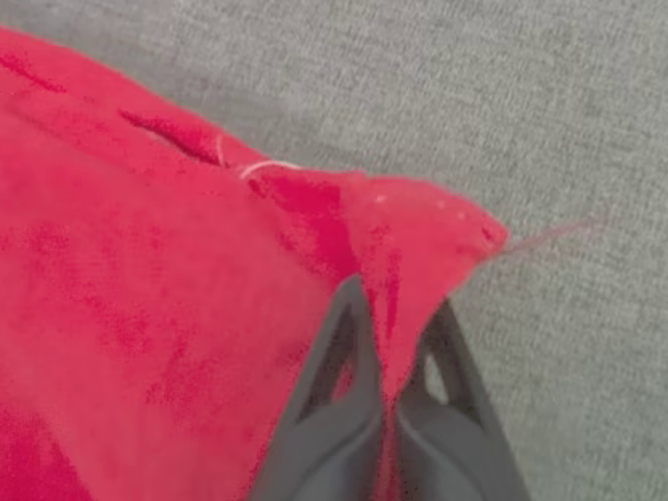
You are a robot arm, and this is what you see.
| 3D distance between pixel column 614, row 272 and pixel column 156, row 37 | 0.115 metres |
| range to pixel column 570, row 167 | 0.168 metres |
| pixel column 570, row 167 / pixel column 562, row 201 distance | 0.008 metres |
